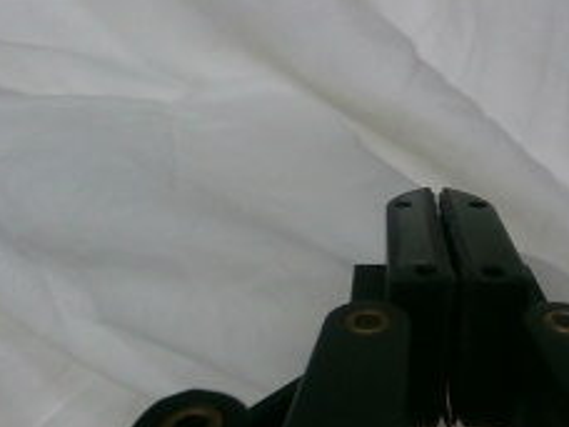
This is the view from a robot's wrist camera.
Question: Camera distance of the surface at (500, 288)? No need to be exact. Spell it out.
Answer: seventy-three millimetres

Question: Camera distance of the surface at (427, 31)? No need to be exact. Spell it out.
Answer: two hundred forty millimetres

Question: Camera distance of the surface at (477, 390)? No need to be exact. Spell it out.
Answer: seventy-eight millimetres

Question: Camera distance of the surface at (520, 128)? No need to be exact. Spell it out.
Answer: two hundred one millimetres

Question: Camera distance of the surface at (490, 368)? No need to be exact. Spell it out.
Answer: seventy-six millimetres

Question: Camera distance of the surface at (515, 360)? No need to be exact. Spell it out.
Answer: seventy-three millimetres

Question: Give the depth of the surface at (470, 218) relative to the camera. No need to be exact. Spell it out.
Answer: ninety-three millimetres

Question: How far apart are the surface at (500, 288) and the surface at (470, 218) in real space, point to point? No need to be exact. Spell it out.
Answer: twenty-two millimetres

